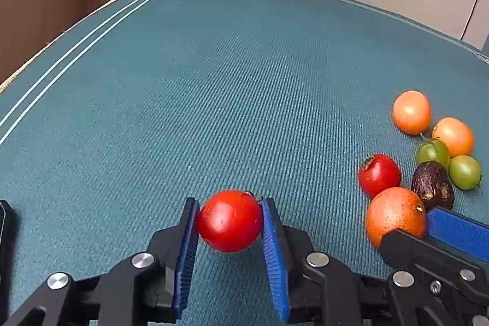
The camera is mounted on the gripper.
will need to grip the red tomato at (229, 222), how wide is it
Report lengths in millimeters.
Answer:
27 millimetres.
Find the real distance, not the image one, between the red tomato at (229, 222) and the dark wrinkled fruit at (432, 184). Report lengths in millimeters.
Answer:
136 millimetres.
